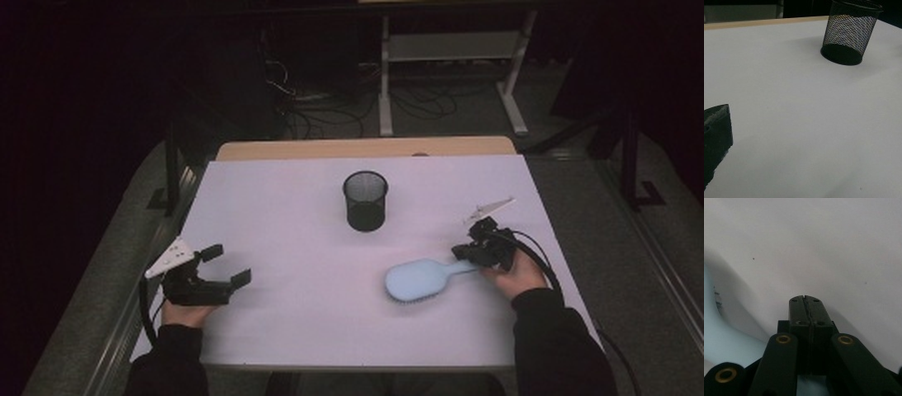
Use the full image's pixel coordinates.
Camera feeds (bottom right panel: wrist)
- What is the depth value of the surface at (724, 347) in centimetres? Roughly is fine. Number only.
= 9
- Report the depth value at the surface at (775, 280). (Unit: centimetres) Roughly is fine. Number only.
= 13
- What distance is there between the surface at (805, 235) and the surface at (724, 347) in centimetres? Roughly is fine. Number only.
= 10
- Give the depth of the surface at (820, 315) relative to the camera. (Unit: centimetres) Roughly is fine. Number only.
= 8
